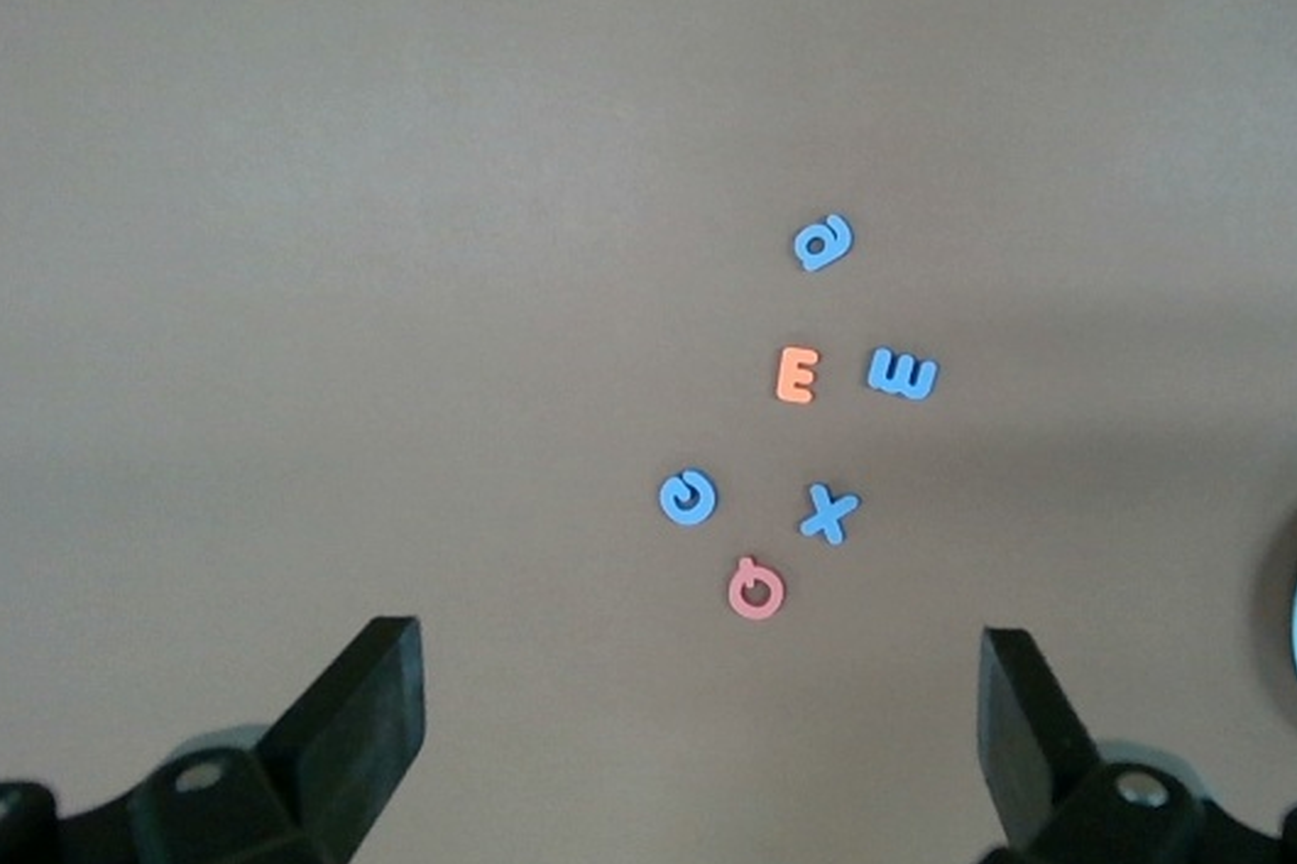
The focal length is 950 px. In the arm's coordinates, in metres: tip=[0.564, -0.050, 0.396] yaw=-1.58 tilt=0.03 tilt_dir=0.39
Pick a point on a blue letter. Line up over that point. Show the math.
Blue letter: pixel (896, 375)
Going straight down, the gripper lands at: (754, 379)
Gap right in the image ≈ 0.084 m
Gap up in the image ≈ 0.002 m
Image right, in the arm's axes = (cos(yaw), sin(yaw)) = (cos(-1.58), sin(-1.58)) = (-0.009, -1.000)
Image up, in the arm's axes = (-sin(yaw), cos(yaw)) = (1.000, -0.009)
Move = gap right × image right + gap up × image up = 0.084 × (-0.009, -1.000) + 0.002 × (1.000, -0.009) = (0.001, -0.084) m
Goal = tip + move = (0.564, -0.050) + (0.001, -0.084) = (0.565, -0.134) m
Distance to move = √(0.001² + (-0.084)²) = 0.084 m
Already lined up (within 0.02 m)? 0.084 ≥ 0.02, so no
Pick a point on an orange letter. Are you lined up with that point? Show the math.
Orange letter: pixel (794, 378)
Going straight down, the gripper lands at: (754, 379)
Gap right in the image ≈ 0.024 m
Gap up in the image ≈ 0.001 m
Image right, in the arm's axes = (cos(yaw), sin(yaw)) = (cos(-1.58), sin(-1.58)) = (-0.009, -1.000)
Image up, in the arm's axes = (-sin(yaw), cos(yaw)) = (1.000, -0.009)
Move = gap right × image right + gap up × image up = 0.024 × (-0.009, -1.000) + 0.001 × (1.000, -0.009) = (0.001, -0.024) m
Goal = tip + move = (0.564, -0.050) + (0.001, -0.024) = (0.565, -0.074) m
Distance to move = √(0.001² + (-0.024)²) = 0.024 m
Lined up (within 0.02 m)? 0.024 ≥ 0.02, so no
